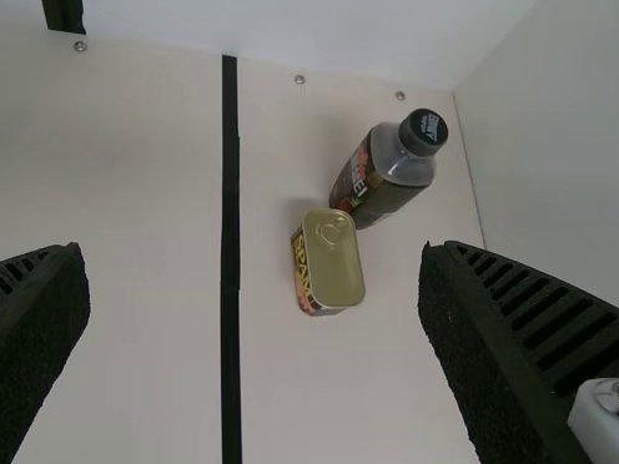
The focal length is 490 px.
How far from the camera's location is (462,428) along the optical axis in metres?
0.505

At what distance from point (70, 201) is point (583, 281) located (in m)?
0.499

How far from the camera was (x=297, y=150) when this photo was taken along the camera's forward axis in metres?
0.569

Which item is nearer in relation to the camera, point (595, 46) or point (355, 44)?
point (595, 46)

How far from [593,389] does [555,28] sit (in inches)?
22.16

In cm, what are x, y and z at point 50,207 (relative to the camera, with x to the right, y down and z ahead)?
(-24.7, -2.3, 45.5)

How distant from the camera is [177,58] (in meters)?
0.564

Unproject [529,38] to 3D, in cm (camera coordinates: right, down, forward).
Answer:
(24.9, -22.0, 55.9)

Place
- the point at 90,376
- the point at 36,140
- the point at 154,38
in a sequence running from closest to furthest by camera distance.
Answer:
the point at 90,376, the point at 36,140, the point at 154,38

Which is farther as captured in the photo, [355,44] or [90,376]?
[355,44]

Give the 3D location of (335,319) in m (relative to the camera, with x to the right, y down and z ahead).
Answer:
(0.026, 0.090, 0.505)

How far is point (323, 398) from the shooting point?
470 mm

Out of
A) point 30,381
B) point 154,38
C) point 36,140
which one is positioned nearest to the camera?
point 30,381

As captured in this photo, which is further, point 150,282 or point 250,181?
point 250,181

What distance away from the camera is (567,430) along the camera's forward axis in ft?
0.212

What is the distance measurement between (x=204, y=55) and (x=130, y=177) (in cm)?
18.7

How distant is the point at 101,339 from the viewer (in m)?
0.427

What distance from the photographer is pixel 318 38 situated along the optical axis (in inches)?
22.68

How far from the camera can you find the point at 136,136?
1.678 feet

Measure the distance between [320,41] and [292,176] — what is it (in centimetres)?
16.9

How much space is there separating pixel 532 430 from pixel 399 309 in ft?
1.561

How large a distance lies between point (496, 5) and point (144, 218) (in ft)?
1.479

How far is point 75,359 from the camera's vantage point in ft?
1.360
